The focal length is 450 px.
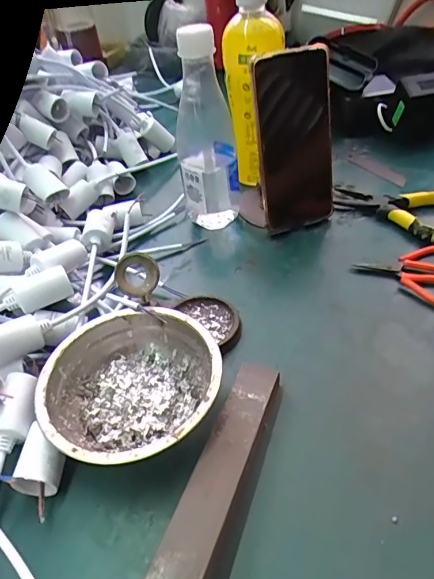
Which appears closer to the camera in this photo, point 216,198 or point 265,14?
point 265,14

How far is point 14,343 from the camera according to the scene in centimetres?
33.4

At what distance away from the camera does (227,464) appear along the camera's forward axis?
11.13 inches

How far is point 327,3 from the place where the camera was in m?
0.630

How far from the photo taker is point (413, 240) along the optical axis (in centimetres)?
43.6

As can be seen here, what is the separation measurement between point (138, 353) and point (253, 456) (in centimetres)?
12.5

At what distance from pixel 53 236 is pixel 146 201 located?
15.9cm

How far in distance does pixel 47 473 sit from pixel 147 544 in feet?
0.254

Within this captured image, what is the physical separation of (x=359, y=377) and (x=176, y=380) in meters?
0.138

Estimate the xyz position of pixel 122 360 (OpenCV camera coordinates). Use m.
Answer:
(-0.077, 0.058, 0.364)

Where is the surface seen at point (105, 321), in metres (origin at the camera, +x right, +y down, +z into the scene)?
(-0.090, 0.026, 0.357)

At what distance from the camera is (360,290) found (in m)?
0.403

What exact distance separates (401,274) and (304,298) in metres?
0.091

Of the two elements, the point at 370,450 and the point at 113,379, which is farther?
the point at 113,379

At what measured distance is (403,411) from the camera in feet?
1.022

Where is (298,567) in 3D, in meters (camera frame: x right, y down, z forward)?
(0.047, 0.160, 0.256)

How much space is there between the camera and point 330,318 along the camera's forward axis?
1.253 feet

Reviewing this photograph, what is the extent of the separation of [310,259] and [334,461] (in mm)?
204

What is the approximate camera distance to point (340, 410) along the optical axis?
12.42 inches

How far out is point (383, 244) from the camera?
44.0 centimetres

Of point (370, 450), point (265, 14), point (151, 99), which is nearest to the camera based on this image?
point (370, 450)

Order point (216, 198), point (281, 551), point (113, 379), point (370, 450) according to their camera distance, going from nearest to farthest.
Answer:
point (281, 551) < point (370, 450) < point (113, 379) < point (216, 198)

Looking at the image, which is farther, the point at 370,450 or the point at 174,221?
the point at 174,221
